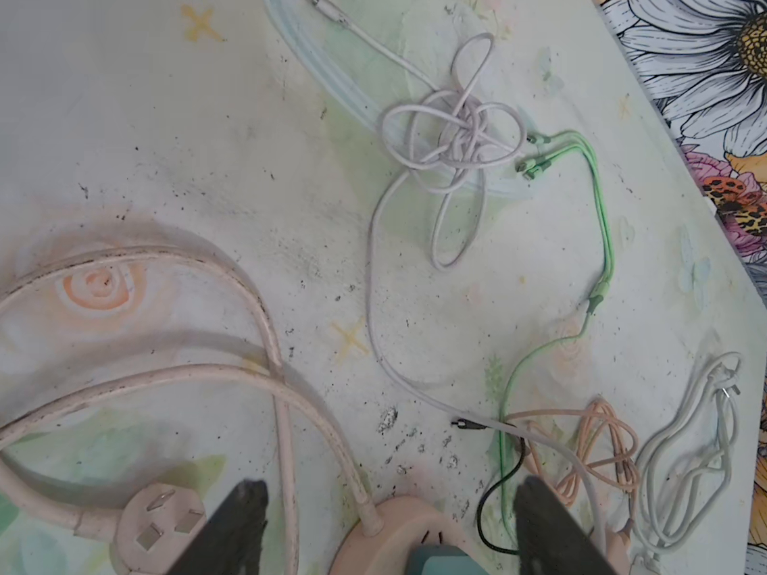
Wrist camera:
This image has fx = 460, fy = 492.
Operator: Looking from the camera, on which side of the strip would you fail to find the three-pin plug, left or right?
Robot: right
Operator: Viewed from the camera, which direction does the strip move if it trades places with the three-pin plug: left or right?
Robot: left
